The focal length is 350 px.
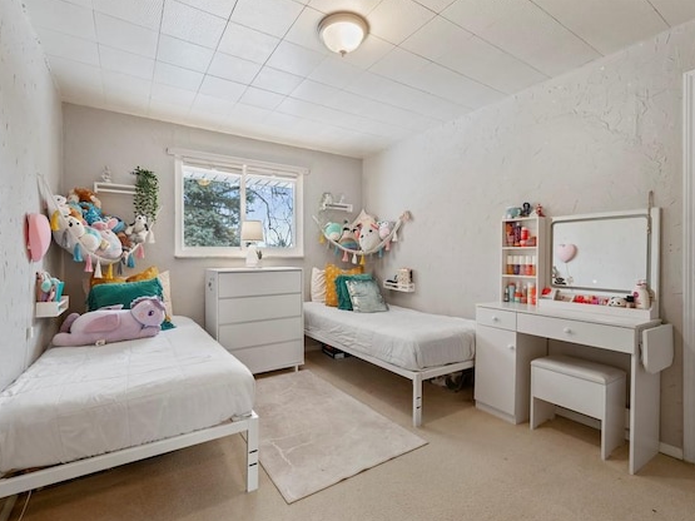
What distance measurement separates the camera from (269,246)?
13.1 ft

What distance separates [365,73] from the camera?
252 cm

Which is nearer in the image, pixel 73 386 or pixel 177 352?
pixel 73 386

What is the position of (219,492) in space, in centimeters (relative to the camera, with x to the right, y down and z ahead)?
(-62, 113, 167)

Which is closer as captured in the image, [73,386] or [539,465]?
[73,386]

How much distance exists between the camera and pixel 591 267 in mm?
2504

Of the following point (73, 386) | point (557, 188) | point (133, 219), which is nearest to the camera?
point (73, 386)

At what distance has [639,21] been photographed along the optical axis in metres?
2.05

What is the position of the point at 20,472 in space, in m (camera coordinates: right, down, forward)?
(-1.28, 0.83, 1.31)

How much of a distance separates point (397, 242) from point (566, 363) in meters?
2.12

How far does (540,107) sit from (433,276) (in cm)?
171

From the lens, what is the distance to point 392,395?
291cm

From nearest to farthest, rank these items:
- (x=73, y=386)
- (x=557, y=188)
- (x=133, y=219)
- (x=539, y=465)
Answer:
1. (x=73, y=386)
2. (x=539, y=465)
3. (x=557, y=188)
4. (x=133, y=219)

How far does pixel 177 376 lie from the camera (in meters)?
1.62

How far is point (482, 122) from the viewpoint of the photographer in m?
3.15

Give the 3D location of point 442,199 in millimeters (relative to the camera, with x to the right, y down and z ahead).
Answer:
(942, -608, 3544)

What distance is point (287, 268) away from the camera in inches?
135

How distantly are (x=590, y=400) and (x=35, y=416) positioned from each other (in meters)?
2.77

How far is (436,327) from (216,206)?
254cm

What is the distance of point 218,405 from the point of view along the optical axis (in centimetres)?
166

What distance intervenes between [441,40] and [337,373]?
2.81 meters

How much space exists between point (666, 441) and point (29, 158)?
4.02 m

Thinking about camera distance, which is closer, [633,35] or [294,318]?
[633,35]
